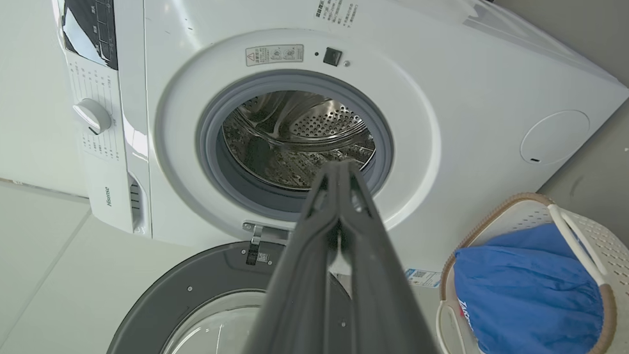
Question: which one is more distant the surface at x=543, y=228 or the surface at x=59, y=157
Answer: The surface at x=59, y=157

Question: which one is more distant the surface at x=568, y=111 or the surface at x=166, y=171
Answer: The surface at x=166, y=171

Question: which one is more distant the surface at x=573, y=35 or the surface at x=610, y=131
Answer: The surface at x=573, y=35

Question: Work out how far the surface at x=457, y=270 is from the camera's viewpoint.
Answer: 0.582 m

Question: What's the 3D distance the surface at x=166, y=171 to the surface at x=543, y=228?
Answer: 0.654 m

Question: What's the 3D distance the surface at x=59, y=157 to the surface at x=573, y=35?
Answer: 1.881 m

